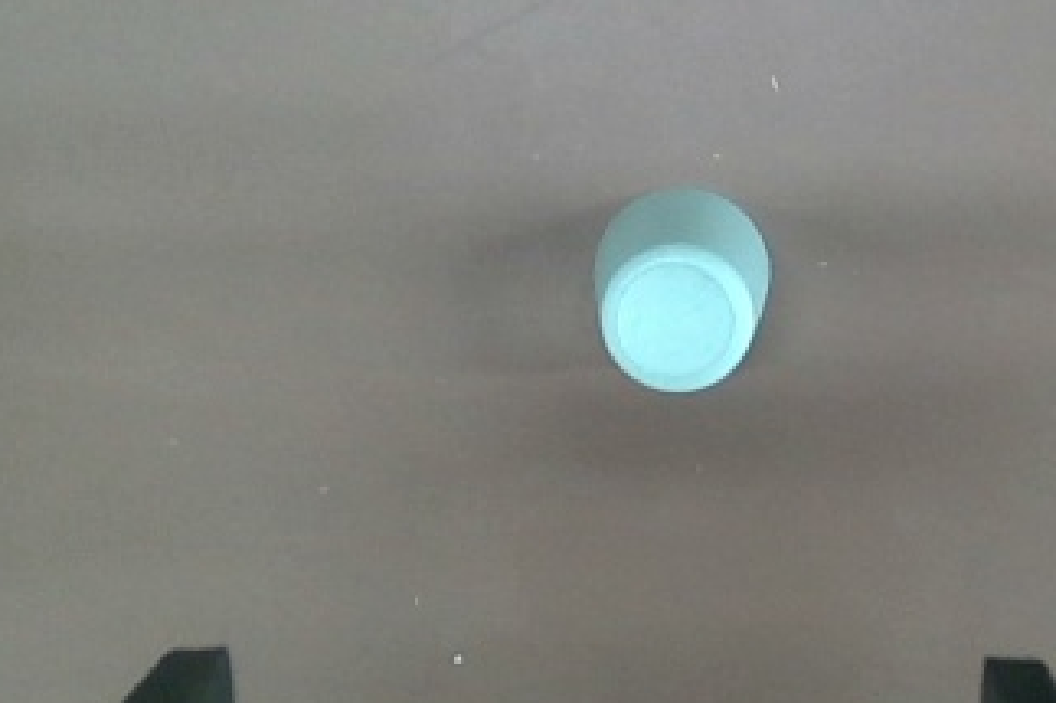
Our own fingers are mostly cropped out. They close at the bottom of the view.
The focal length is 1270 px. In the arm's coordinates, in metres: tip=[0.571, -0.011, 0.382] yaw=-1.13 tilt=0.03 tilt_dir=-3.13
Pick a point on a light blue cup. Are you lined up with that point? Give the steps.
Light blue cup: pixel (684, 256)
Where the gripper would land: (677, 274)
Offset right in the picture ≈ 0.003 m
Offset up in the picture ≈ 0.005 m
Picture right, in the arm's axes = (cos(yaw), sin(yaw)) = (cos(-1.13), sin(-1.13)) = (0.427, -0.904)
Picture up, in the arm's axes = (-sin(yaw), cos(yaw)) = (0.904, 0.427)
Move = offset right * picture right + offset up * picture up = 0.003 * (0.427, -0.904) + 0.005 * (0.904, 0.427) = (0.006, -0.001) m
Target = tip + move = (0.571, -0.011) + (0.006, -0.001) = (0.577, -0.012) m
Distance to move = sqrt(0.006^2 + (-0.001)^2) = 0.006 m
Lined up (within 0.02 m)? 0.006 < 0.02, so yes
